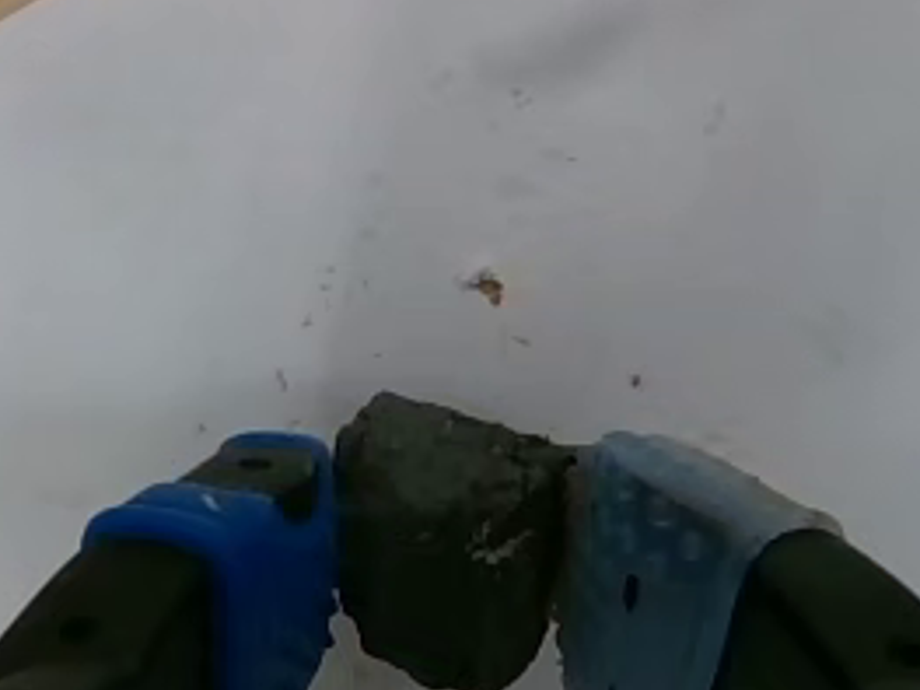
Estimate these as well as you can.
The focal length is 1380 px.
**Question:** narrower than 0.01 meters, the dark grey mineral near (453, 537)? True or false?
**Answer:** false

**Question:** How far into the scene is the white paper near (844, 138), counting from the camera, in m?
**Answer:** approx. 0.114 meters

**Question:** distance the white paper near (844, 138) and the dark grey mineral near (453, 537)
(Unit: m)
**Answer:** approx. 0.047 meters

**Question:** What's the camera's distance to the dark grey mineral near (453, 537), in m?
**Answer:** approx. 0.125 meters

